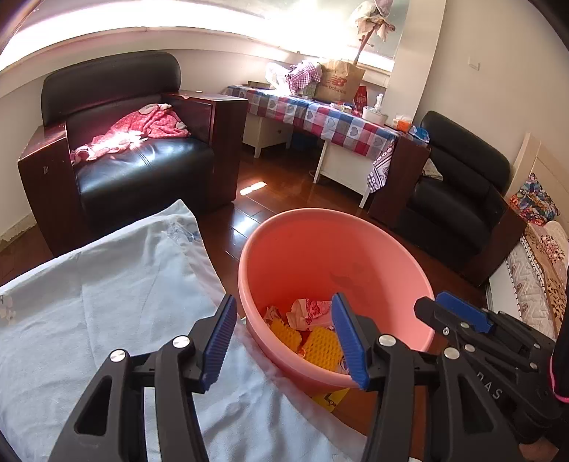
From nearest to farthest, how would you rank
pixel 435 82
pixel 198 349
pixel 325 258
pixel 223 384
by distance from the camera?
pixel 198 349, pixel 223 384, pixel 325 258, pixel 435 82

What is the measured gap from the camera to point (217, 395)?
141 millimetres

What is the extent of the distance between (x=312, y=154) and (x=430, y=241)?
1290 mm

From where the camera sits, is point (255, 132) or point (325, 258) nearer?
point (325, 258)

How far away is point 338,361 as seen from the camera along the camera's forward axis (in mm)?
254

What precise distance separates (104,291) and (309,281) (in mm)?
294

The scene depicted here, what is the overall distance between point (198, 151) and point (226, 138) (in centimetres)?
13.3

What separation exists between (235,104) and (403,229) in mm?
1090

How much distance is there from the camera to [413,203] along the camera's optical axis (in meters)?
1.074

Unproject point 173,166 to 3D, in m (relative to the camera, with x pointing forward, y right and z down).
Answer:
(0.729, -0.399, -0.235)

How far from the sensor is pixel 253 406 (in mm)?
137

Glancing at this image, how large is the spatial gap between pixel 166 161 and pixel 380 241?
0.748 metres

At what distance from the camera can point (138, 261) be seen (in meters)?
0.219

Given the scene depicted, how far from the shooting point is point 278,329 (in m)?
0.290

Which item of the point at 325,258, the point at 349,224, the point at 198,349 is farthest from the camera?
the point at 325,258

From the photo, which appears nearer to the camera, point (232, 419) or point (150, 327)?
point (232, 419)

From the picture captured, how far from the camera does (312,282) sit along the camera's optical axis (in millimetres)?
360

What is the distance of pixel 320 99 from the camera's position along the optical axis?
4.823 ft

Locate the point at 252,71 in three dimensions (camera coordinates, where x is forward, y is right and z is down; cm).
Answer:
(153.9, -26.5, -133.5)

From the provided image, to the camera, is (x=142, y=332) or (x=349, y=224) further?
(x=349, y=224)

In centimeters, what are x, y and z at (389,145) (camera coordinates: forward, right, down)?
(106.3, 56.1, -46.4)

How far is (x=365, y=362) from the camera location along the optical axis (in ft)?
0.226

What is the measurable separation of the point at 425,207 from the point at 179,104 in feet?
4.387
